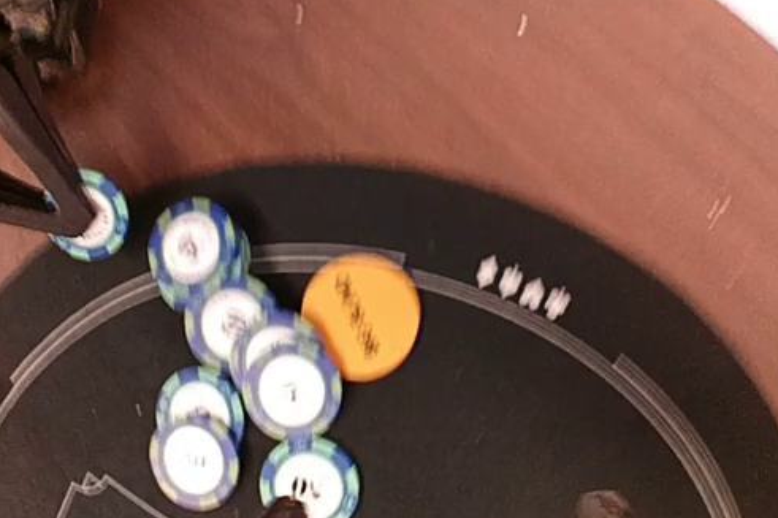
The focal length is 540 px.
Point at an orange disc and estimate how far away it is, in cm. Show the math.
Pixel: (362, 303)
Opposite edges: (334, 262), (400, 364)
Span in pixels = √((400 - 334)² + (364 - 262)²) = 121 px
True span ≈ 5.1 cm
Depth = focal length · true span / span in pixels = 540 · 5.1 / 121 = 22.8 cm
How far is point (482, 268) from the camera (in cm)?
22.9
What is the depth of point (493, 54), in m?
0.270
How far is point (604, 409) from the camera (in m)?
0.210
